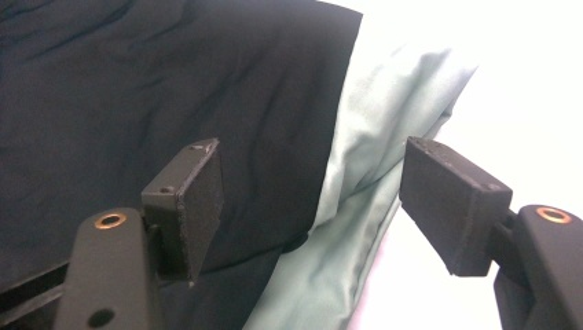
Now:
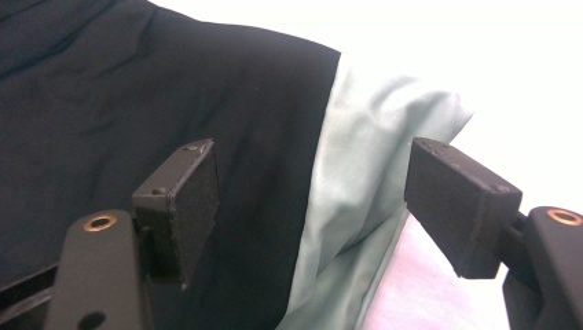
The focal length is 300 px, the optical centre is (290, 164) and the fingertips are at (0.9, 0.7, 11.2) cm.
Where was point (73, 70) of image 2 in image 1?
[127, 35]
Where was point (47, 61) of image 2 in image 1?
[105, 27]
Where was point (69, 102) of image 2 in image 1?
[123, 62]
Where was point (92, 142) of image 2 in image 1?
[142, 96]
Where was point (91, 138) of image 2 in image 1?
[140, 93]
